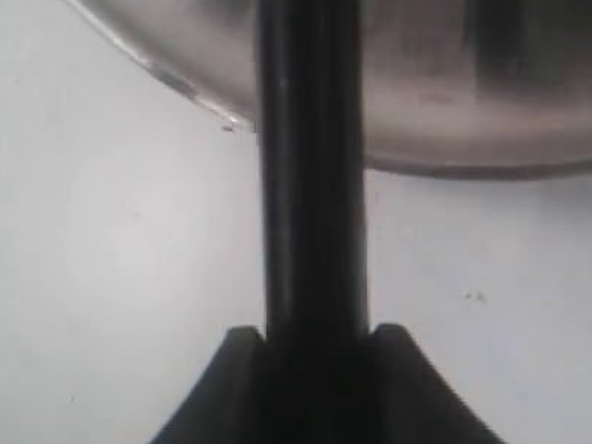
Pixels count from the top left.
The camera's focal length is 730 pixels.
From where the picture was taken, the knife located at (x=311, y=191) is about 0.10m away.
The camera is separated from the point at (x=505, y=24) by 0.15m.
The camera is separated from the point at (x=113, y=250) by 0.22m.
